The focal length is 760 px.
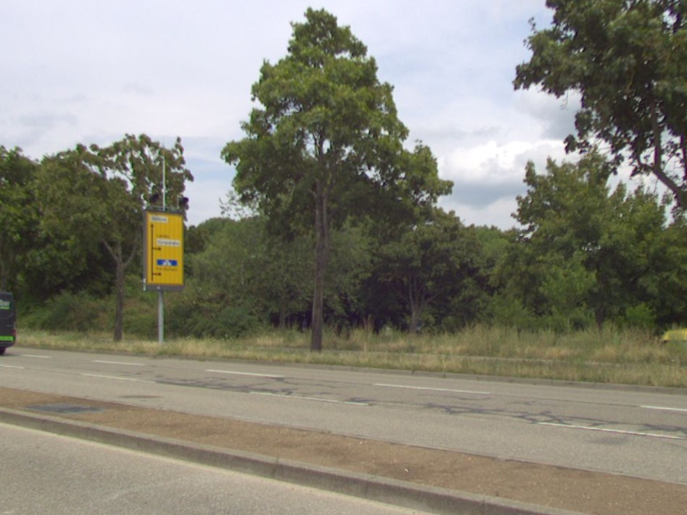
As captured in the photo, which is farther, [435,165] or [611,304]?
[611,304]

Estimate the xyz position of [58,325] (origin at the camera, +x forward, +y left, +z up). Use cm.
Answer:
(4868, 1818, -424)

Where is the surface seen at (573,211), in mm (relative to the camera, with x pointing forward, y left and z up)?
(36906, -11136, 2164)

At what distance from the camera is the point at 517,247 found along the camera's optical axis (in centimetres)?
4188

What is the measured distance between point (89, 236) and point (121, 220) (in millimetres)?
2256

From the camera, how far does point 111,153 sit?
1247 inches

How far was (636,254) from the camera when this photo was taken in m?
37.1

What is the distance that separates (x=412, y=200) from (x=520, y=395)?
1113 centimetres

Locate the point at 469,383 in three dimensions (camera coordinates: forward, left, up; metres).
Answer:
(19.04, -3.17, -3.10)

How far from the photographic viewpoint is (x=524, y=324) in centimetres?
5042

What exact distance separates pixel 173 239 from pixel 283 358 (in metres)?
7.44

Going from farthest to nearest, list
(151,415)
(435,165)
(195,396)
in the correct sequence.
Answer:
(435,165), (195,396), (151,415)

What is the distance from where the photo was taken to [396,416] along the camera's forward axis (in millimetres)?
11687

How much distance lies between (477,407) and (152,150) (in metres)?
23.7

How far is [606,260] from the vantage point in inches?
1505

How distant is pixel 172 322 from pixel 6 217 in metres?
9.83

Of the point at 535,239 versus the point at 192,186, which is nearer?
the point at 192,186

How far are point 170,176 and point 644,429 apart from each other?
25.8 meters

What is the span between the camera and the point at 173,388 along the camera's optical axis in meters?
16.9

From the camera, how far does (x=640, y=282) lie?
40265 mm

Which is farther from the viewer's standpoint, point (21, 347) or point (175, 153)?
point (175, 153)

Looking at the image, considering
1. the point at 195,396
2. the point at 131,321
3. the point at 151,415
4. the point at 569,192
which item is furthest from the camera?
the point at 131,321

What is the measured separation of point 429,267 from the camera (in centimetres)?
4504
